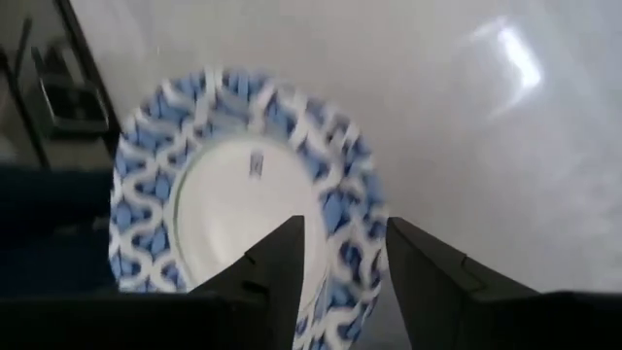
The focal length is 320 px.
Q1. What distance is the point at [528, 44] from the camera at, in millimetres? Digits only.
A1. 183

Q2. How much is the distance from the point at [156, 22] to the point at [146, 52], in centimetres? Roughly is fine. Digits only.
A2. 3

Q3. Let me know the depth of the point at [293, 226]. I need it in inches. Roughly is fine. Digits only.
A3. 4

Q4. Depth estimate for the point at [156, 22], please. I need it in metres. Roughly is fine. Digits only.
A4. 0.29

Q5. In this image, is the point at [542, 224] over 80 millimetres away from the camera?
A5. Yes

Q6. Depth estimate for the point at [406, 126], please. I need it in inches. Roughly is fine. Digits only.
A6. 8

